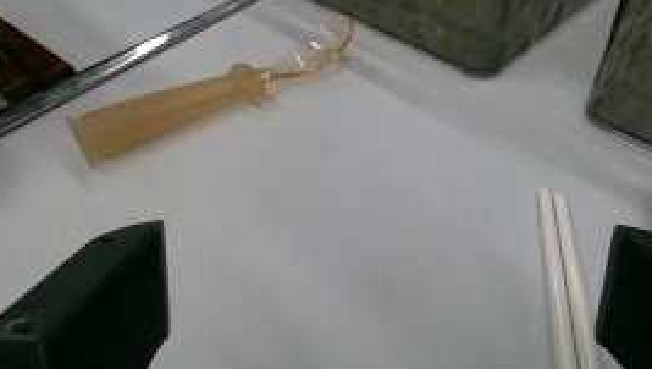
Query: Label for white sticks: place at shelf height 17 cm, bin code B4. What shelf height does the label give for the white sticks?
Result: The label gives a shelf height of 17 cm.
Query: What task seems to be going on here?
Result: A gripper seems to be positioned over a white table, perhaps to pick something up, but the exact task isn't clear.
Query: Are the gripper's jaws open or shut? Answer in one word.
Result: Open
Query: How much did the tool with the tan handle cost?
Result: Can't tell from the photo.
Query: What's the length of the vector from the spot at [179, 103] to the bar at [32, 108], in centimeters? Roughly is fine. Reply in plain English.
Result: The distance of the spot at [179, 103] from the bar at [32, 108] is about 7cm.
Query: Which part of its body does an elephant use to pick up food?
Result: An elephant uses its trunk to pick up food.
